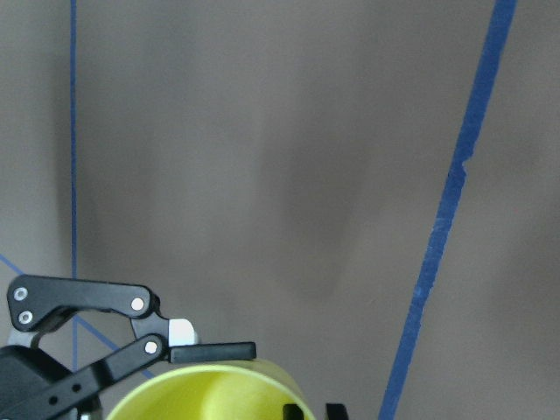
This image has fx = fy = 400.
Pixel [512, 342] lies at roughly 22 cm from the camera.
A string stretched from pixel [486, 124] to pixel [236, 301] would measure 23 cm.
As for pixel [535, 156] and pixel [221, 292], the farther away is pixel [221, 292].
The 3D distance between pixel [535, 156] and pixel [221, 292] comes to 25 cm.
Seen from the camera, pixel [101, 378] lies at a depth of 16 cm.
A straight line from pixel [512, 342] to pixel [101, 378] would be 21 cm long.
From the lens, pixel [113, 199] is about 42 cm away.
